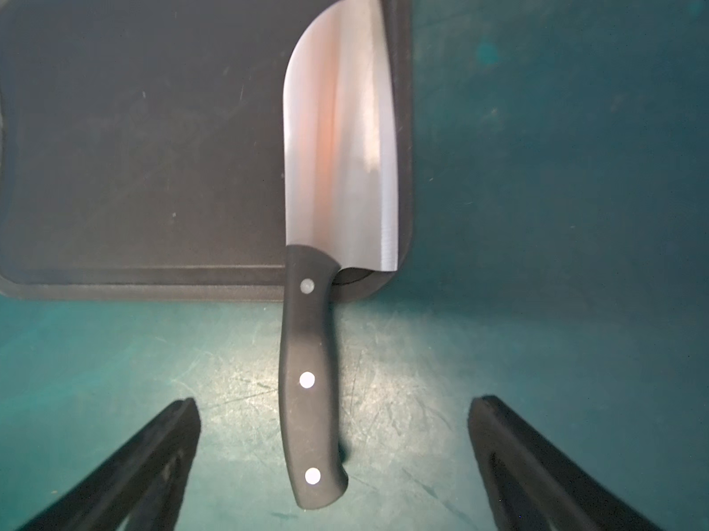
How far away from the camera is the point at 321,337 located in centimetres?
16.6

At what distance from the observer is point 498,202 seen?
182 mm

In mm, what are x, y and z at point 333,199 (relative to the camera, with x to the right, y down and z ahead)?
(-14, -38, 181)

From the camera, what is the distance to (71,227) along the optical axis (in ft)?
0.591

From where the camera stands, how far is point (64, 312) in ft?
0.593

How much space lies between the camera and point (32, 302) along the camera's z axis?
18.1 cm

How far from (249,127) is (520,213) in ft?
0.557

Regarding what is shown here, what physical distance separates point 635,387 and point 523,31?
19.8 centimetres

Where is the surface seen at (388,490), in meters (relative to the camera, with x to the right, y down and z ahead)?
(0.019, 0.124, 0.181)

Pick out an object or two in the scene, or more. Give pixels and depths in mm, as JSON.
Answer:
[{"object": "black plastic cutting board", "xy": [133, 161], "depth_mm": 180}]

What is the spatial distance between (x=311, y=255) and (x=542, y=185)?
139mm

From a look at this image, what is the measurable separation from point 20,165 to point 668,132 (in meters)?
0.402

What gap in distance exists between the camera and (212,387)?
0.594 feet

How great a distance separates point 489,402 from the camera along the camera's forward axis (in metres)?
0.094

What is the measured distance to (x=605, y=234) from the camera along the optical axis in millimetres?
182
